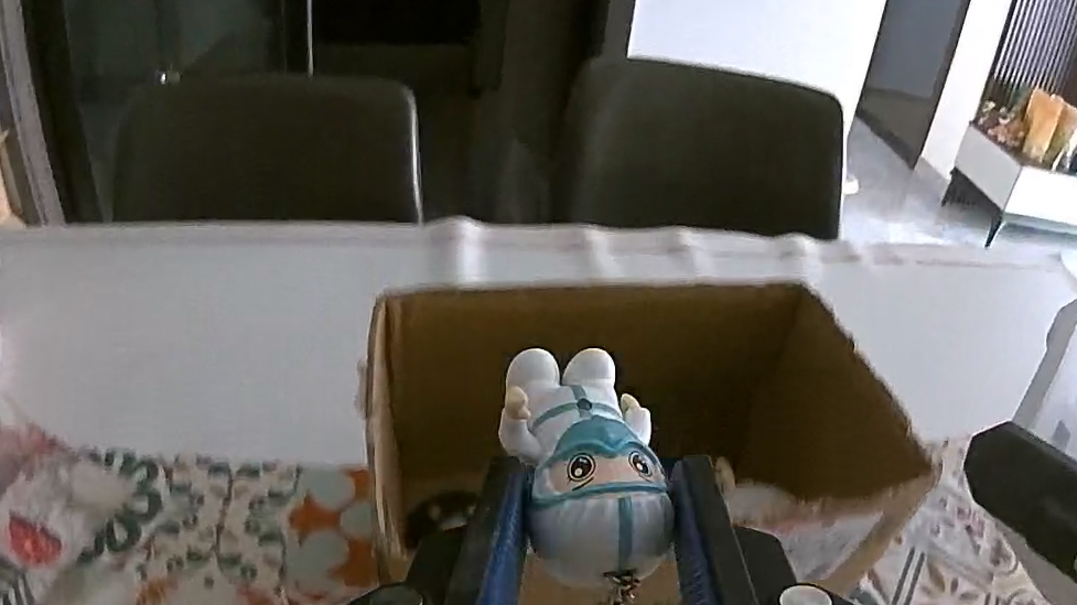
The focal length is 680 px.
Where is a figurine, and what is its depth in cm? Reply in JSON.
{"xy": [603, 514], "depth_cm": 10.9}
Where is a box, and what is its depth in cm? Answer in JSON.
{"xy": [744, 375], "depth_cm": 41.2}
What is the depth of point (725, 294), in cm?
36.6
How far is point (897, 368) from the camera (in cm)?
57.6
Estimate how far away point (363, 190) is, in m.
0.667
